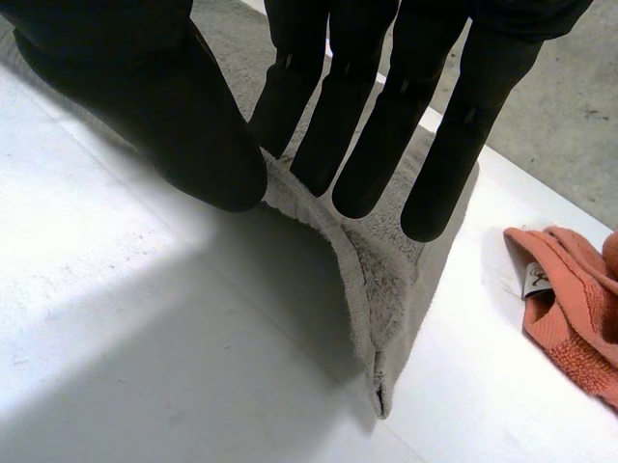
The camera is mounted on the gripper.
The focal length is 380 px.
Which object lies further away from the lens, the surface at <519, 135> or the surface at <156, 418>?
The surface at <519, 135>
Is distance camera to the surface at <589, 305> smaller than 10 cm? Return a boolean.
False
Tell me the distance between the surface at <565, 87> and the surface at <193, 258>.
56.8 cm
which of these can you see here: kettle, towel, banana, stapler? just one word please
towel
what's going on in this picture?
a black robotic hand is holding a folded grey cloth over a white surface, with another cloth lying off to the right.
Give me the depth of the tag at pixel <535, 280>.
25.7 cm
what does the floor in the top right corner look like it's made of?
concrete, by the look of it
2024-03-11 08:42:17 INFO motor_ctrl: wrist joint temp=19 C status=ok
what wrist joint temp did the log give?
the log gave a wrist joint temp of 19 c.
